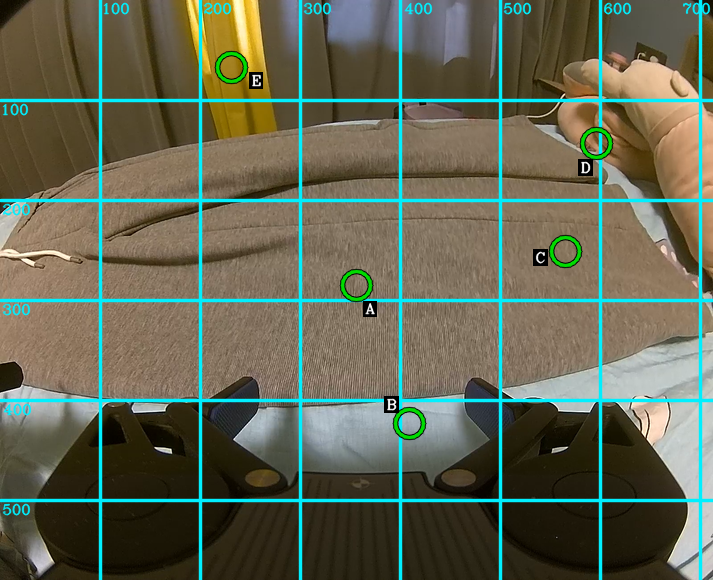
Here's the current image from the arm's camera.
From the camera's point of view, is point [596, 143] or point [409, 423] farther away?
point [596, 143]
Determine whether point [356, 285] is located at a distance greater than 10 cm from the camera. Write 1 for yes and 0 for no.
1
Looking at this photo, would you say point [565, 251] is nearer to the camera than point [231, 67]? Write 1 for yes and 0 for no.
1
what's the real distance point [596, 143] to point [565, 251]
34.1 cm
